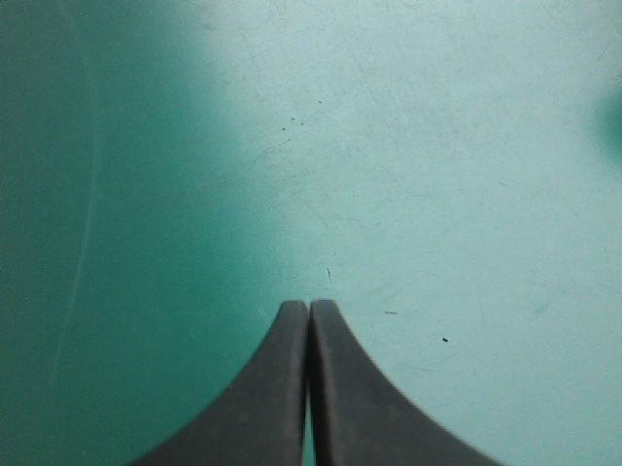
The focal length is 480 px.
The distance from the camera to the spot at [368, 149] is 38 cm.
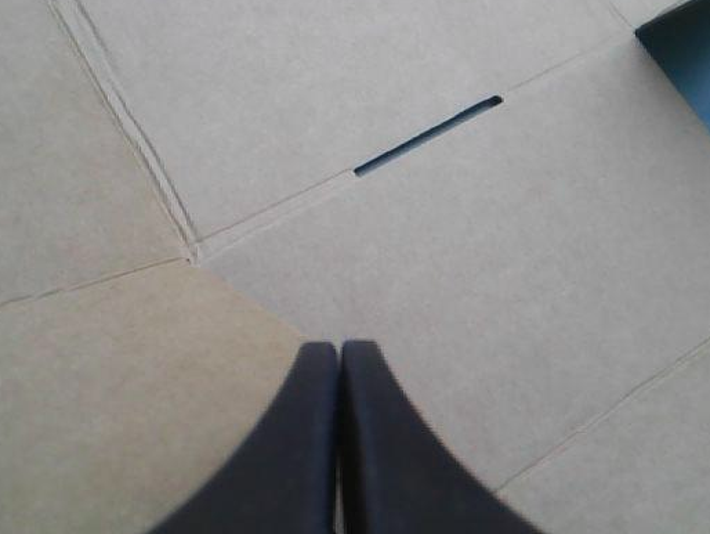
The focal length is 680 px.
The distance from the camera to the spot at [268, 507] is 7 cm.
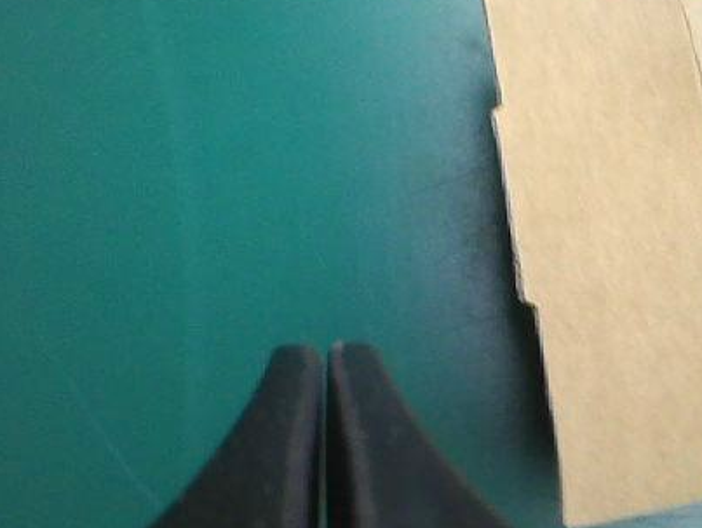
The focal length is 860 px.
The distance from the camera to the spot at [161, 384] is 32 cm.
